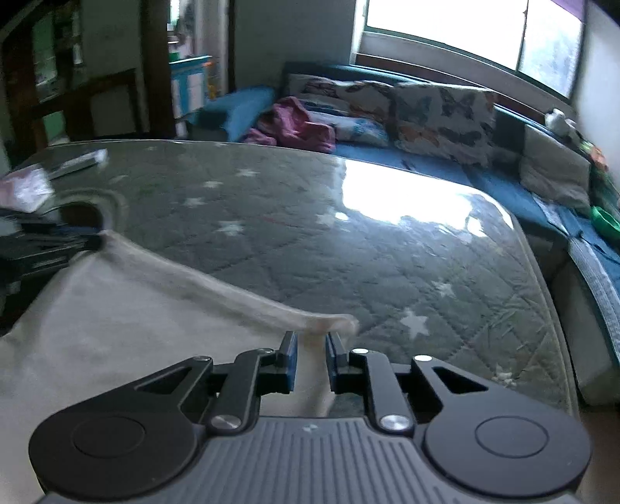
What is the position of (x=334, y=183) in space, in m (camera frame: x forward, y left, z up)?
(0.366, -0.031, 0.113)

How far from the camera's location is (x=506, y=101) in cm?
117.4

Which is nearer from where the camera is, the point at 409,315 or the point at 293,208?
the point at 409,315

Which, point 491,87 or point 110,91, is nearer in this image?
point 491,87

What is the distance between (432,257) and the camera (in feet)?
0.904

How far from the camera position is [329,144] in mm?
1164

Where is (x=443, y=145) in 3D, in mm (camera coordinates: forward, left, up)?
(1380, -739, 688)

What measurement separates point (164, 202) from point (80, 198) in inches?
7.34

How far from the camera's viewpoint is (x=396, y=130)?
1398 millimetres

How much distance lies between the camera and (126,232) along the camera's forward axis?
278 millimetres

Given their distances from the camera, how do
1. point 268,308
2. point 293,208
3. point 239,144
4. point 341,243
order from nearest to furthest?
point 268,308 < point 341,243 < point 293,208 < point 239,144

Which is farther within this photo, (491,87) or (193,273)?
(491,87)

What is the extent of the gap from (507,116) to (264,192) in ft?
5.446

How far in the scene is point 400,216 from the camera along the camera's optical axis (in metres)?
0.321

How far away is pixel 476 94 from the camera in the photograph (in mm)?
1193

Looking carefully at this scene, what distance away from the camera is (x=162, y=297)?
21.6cm

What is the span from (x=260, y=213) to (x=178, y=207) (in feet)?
0.341

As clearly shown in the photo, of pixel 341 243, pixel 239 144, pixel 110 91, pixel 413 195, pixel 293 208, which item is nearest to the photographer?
pixel 341 243

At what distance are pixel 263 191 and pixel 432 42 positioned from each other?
2027 millimetres

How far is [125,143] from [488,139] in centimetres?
169.7

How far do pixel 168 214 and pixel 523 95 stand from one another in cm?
235.8

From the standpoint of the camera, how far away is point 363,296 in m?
0.236

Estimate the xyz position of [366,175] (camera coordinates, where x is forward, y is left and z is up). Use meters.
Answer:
(0.390, -0.078, 0.133)
